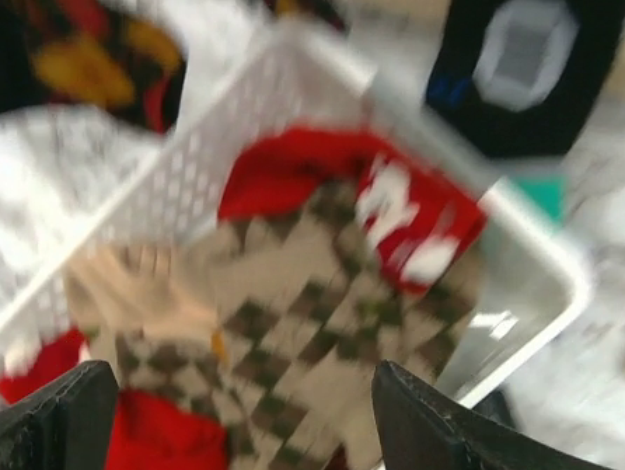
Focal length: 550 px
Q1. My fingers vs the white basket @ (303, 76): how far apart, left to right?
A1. right 3.1 cm

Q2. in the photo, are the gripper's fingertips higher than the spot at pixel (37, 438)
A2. yes

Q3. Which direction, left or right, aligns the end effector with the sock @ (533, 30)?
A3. right

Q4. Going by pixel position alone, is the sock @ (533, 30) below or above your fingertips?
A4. above

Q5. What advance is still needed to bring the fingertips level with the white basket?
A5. 22.8 cm

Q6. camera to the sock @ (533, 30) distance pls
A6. 28.2 cm

